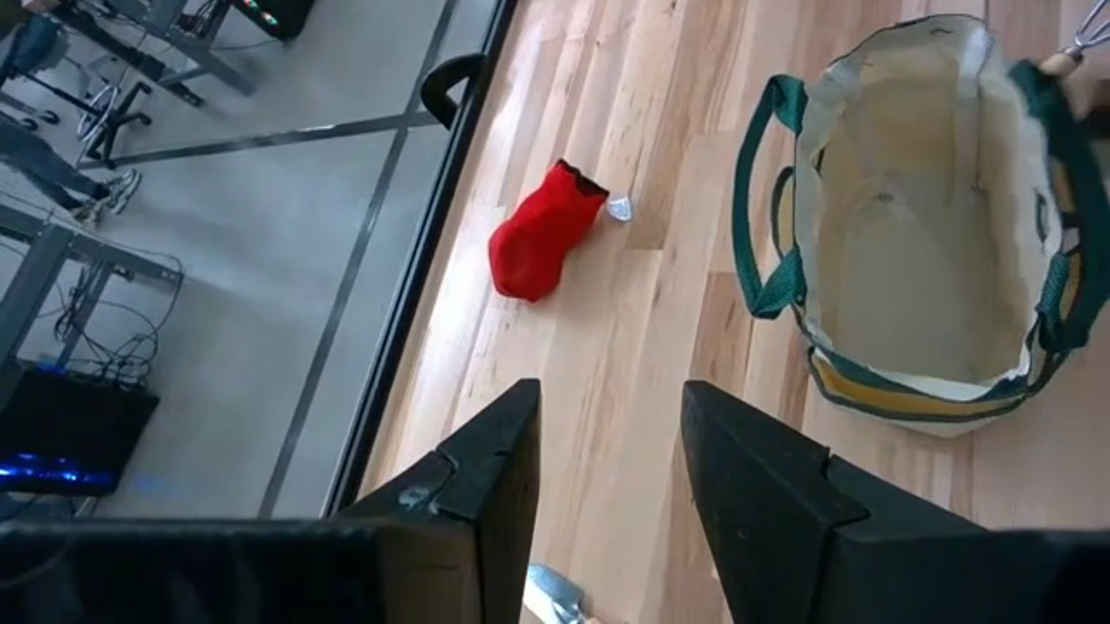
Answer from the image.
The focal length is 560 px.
<question>Could you tell me the width of the red glove in millimetres?</question>
<answer>60 mm wide.</answer>
<question>What's the biggest dimension of the red glove in millimetres?</question>
<answer>Approximately 132 mm.</answer>
<question>Give me the depth of the red glove. Answer in millimetres.</question>
<answer>Its depth is about 506 mm.</answer>
